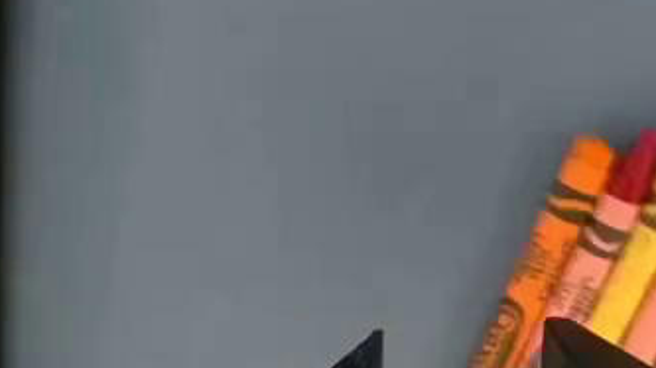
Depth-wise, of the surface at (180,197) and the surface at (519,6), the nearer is the surface at (519,6).
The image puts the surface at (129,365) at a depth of 16.9 cm.
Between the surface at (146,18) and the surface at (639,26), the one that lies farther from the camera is the surface at (146,18).
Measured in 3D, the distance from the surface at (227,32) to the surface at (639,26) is 8.0 cm.
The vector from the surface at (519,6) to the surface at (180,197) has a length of 8.4 cm.
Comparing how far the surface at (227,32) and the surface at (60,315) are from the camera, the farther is the surface at (60,315).
